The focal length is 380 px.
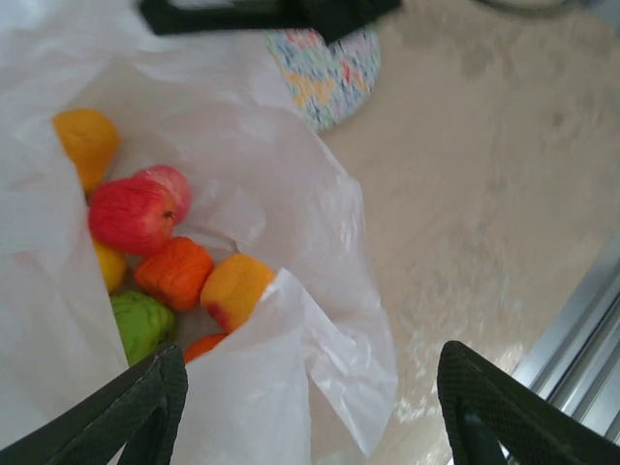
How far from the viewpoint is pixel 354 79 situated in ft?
1.45

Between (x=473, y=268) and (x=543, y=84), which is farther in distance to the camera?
(x=543, y=84)

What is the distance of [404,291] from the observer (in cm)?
36.2

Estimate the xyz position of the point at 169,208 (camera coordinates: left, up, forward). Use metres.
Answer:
(0.106, 0.016, 0.291)

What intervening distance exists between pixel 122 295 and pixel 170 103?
0.23m

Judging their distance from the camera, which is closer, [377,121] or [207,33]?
[207,33]

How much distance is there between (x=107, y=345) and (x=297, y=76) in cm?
34.5

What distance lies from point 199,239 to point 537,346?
0.34m

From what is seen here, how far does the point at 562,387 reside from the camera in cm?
33.6

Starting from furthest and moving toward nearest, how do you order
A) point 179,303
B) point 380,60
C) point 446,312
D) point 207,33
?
point 380,60 > point 446,312 > point 179,303 > point 207,33

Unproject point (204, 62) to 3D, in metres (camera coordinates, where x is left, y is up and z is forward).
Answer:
(0.113, 0.188, 0.420)

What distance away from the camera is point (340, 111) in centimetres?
42.3

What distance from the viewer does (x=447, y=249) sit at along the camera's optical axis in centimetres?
37.9

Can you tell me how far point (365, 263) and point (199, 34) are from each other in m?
0.26

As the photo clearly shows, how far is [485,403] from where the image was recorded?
0.07 metres

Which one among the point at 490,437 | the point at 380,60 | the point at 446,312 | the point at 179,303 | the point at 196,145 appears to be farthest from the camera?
the point at 380,60

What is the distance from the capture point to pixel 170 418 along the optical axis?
0.280ft

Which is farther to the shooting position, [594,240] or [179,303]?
[594,240]

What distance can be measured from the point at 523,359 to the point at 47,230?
0.40m

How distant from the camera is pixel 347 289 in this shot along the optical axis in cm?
36.0

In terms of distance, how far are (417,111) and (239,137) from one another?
20.7 cm

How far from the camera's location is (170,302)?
1.024ft

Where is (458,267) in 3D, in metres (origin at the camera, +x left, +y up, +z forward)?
(-0.151, -0.037, 0.373)
